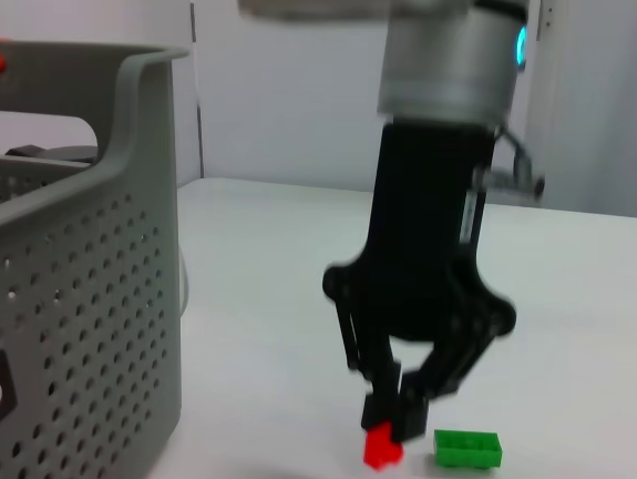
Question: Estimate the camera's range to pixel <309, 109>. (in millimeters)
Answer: 790 millimetres

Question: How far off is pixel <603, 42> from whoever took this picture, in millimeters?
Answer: 700 millimetres

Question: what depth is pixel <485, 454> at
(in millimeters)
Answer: 324 millimetres

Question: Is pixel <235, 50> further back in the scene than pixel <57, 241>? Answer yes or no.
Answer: yes

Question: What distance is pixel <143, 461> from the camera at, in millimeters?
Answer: 306 millimetres

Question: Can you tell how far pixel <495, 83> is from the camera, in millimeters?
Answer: 251 millimetres

